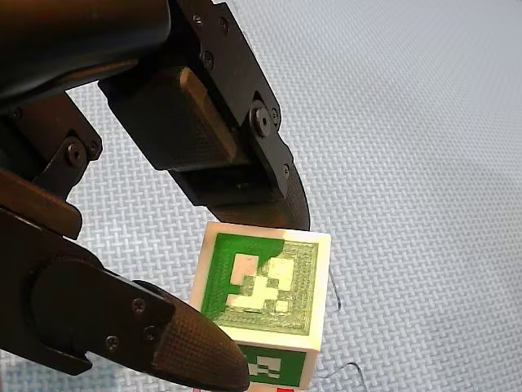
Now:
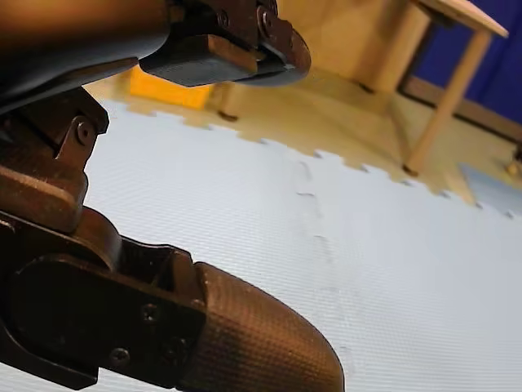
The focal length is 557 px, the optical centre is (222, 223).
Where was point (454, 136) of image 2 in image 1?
out of view
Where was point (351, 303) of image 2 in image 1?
[271, 44]
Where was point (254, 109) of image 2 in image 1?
out of view
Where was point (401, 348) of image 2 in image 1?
[340, 83]
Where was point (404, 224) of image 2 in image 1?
out of view
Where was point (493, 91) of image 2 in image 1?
out of view
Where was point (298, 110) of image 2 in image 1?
out of view
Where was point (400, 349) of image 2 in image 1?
[338, 84]
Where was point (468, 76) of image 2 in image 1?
out of view
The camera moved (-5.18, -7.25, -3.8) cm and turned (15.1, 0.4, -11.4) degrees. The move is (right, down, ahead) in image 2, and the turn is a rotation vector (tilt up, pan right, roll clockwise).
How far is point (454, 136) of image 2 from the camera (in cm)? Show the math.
Match in image 1: out of view, so can't triangulate
Depth ≈ 213.6 cm
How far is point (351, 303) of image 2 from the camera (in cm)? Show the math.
Match in image 1: (271, 44)
Lens distortion: too large to triangulate
Depth ≈ 38.7 cm
